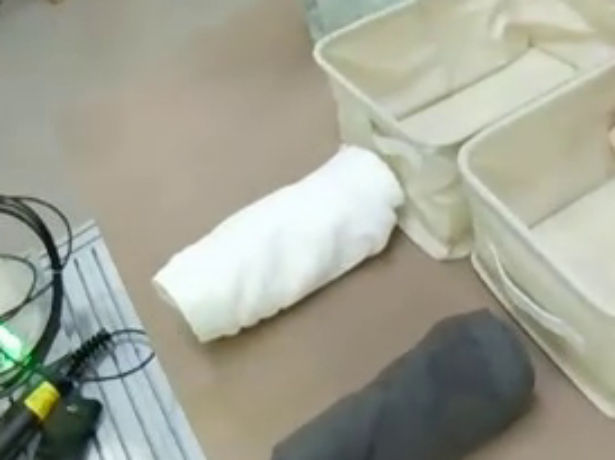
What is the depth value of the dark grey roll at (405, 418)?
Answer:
That's 0.555 metres.
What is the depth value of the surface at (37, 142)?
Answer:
That's 2.861 metres.
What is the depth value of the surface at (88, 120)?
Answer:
That's 1.088 metres.
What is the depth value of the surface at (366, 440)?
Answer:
That's 0.552 metres.
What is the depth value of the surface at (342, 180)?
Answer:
That's 0.735 metres.
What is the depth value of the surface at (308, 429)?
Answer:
That's 0.573 metres.
